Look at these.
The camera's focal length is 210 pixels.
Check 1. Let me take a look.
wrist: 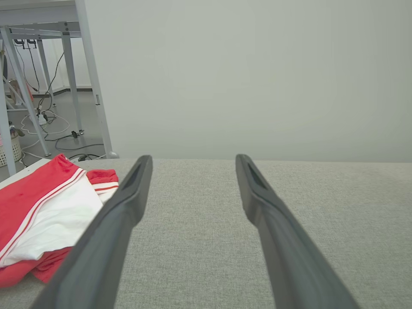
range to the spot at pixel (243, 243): 27.4 centimetres
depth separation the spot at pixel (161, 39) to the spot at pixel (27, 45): 127.7 centimetres
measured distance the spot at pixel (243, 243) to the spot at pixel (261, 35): 51.3 centimetres
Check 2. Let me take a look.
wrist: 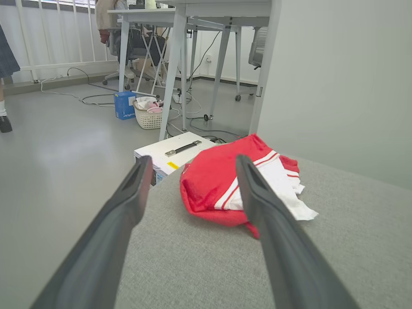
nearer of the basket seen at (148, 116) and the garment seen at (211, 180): The garment
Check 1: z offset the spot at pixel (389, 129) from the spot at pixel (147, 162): 56.6 centimetres
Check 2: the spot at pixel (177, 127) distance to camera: 149.2 centimetres
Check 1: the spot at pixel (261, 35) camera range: 54.5 centimetres
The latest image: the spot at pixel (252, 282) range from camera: 24.0 centimetres
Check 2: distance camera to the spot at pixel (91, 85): 268.1 centimetres
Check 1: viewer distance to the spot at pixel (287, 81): 60.0 centimetres
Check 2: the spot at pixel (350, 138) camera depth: 64.8 centimetres
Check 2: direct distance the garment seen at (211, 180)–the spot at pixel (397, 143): 57.5 centimetres
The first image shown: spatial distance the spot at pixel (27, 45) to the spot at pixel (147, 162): 269.8 centimetres
